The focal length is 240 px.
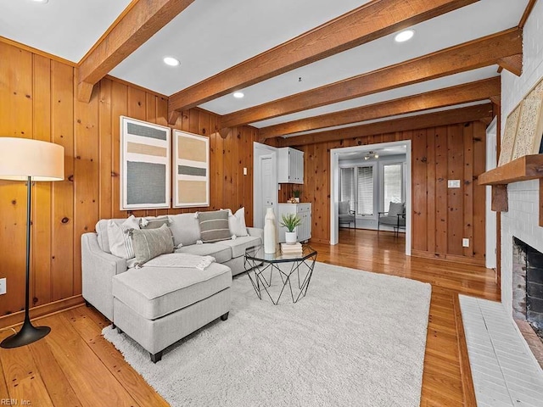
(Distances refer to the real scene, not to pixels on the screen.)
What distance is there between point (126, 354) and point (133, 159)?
2.10 metres

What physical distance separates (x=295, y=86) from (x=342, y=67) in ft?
2.20

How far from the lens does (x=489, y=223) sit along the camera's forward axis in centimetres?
370

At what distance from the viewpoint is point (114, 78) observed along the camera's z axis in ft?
8.96

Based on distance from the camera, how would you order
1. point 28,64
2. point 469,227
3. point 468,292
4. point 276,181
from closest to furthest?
point 28,64 < point 468,292 < point 469,227 < point 276,181

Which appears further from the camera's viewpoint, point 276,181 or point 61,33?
point 276,181

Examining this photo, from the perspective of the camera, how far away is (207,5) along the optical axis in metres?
1.67

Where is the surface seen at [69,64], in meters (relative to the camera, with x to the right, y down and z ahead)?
(-2.02, -1.39, 2.40)

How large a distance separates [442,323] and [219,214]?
280 centimetres

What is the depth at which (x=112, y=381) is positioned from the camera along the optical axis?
1.44 metres

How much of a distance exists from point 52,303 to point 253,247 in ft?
6.74

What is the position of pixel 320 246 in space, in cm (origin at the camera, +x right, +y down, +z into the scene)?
(107, 94, 526)

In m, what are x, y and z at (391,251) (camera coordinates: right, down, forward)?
(2.39, 0.95, 4.79)

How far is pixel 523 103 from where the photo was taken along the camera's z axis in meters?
1.86

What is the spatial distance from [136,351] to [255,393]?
937 mm

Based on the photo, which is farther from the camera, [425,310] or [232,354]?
[425,310]

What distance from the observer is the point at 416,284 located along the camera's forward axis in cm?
295

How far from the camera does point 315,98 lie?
3.09m

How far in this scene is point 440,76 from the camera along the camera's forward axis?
2318 mm

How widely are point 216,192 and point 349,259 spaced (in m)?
2.53

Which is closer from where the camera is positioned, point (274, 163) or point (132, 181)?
point (132, 181)

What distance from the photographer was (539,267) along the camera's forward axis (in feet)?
6.29

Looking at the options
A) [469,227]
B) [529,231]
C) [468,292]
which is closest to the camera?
[529,231]
